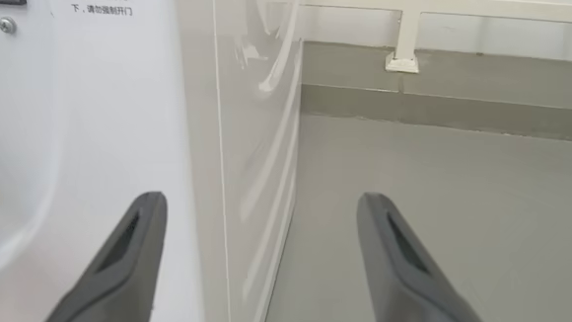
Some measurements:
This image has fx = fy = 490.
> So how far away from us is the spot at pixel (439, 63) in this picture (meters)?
1.207 meters.
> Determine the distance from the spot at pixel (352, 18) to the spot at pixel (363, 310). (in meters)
Best guess: 0.783 meters.
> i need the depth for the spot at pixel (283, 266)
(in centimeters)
I'd estimate 71.3 centimeters.
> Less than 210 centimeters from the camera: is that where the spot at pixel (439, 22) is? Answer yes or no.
yes
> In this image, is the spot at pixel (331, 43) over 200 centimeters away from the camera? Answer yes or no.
no
